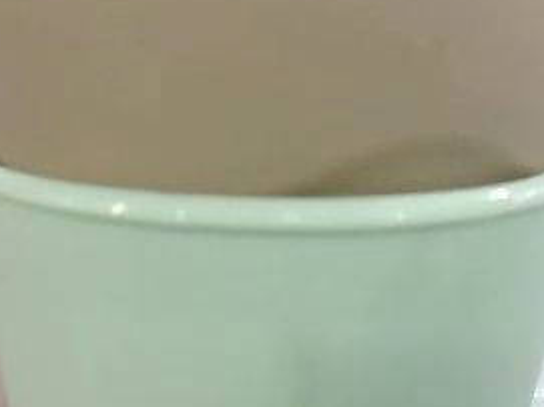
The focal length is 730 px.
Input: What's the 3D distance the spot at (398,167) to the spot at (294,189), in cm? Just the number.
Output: 1.0
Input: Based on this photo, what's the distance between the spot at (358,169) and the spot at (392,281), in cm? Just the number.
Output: 1.1
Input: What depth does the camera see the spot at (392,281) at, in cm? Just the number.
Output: 6.9
